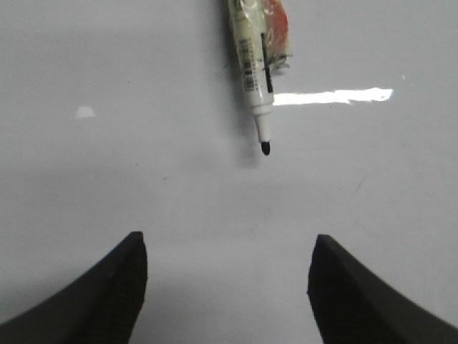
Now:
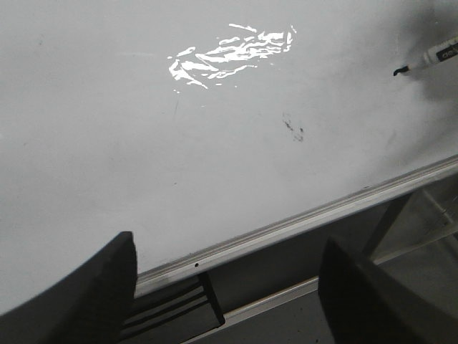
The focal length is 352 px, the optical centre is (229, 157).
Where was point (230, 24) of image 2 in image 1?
out of view
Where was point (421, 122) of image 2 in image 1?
out of view
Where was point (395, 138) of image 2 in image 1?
out of view
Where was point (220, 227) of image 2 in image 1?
out of view
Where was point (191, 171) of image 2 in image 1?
hidden
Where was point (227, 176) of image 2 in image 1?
hidden
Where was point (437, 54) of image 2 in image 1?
out of view
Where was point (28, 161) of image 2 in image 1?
[163, 200]
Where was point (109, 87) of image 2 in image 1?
[285, 139]
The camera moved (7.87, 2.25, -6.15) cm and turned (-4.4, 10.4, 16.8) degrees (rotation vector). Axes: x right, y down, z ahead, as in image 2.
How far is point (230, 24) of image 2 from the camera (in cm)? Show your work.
In image 1: out of view, so can't triangulate
Depth by eye: about 27.2 cm
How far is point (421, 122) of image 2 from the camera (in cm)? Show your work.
In image 1: out of view, so can't triangulate
Depth by eye: about 33.7 cm
